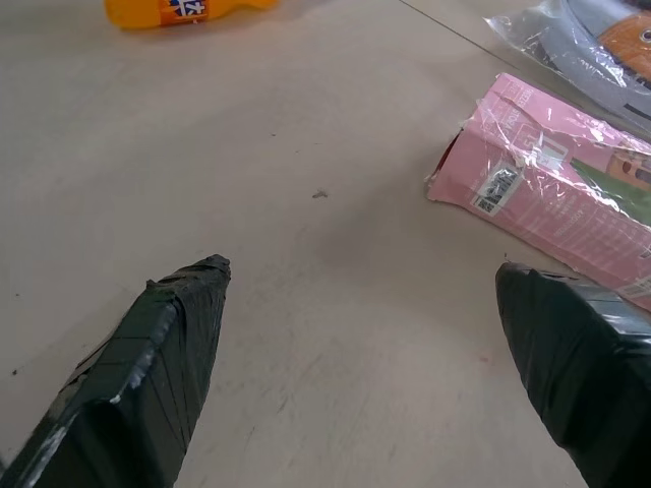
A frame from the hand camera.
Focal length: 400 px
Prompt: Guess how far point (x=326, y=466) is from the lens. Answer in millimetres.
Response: The camera is 130 millimetres from point (x=326, y=466).

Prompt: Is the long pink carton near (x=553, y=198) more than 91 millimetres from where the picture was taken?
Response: Yes

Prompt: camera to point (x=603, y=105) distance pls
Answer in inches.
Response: That's 10.8 inches.

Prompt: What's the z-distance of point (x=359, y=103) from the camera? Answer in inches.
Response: Maybe 9.3 inches.

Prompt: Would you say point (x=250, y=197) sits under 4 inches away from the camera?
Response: No

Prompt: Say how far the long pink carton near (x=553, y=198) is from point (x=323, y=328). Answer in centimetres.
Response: That's roughly 12.1 centimetres.

